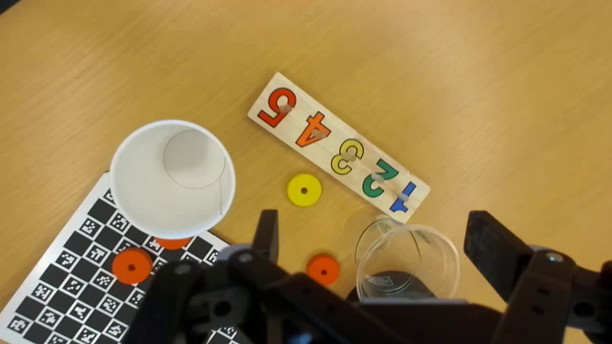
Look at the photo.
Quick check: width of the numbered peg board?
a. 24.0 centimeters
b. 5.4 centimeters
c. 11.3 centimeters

b.

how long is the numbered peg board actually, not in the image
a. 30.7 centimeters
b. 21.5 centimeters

b.

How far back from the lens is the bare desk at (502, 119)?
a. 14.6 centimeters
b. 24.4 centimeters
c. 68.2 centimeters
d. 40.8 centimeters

d.

